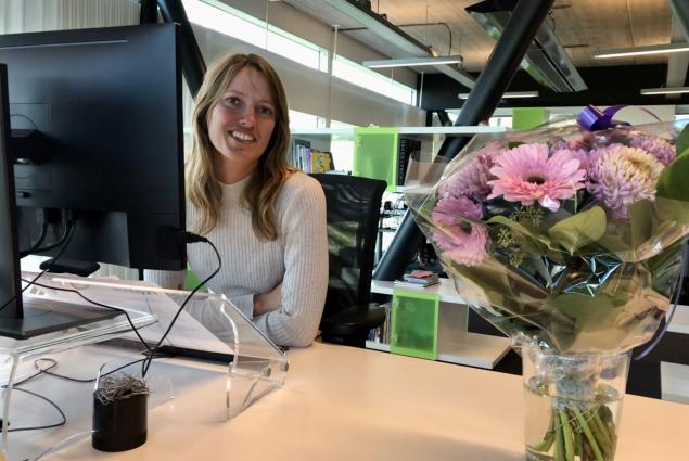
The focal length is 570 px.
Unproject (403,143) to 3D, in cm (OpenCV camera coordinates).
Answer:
(38, -57, 375)

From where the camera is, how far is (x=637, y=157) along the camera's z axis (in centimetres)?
61

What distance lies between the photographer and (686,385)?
2910mm

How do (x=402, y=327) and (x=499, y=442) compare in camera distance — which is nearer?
(x=499, y=442)

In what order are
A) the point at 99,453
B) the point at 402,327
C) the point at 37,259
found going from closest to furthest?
the point at 99,453
the point at 37,259
the point at 402,327

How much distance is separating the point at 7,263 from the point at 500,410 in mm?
826

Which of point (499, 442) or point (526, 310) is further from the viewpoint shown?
point (499, 442)

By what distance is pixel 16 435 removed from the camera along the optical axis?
0.84 metres

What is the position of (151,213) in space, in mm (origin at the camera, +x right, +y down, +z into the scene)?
(-313, -28, 930)

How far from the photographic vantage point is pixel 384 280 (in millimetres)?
4113

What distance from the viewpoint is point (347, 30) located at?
308 inches

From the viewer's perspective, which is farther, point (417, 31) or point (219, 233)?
point (417, 31)

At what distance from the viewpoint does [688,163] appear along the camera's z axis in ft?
1.91

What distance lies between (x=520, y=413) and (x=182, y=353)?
0.68 meters

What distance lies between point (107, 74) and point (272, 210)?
708mm

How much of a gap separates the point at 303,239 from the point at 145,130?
651 mm

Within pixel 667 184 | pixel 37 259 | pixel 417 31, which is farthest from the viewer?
pixel 417 31

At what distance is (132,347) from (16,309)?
369 millimetres

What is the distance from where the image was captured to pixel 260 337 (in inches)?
41.7

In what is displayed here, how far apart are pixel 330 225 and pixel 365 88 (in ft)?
22.6

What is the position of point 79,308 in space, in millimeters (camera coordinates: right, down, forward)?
(-475, 140, 1027)

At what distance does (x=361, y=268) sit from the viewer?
6.61 ft

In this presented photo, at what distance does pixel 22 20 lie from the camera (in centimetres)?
385
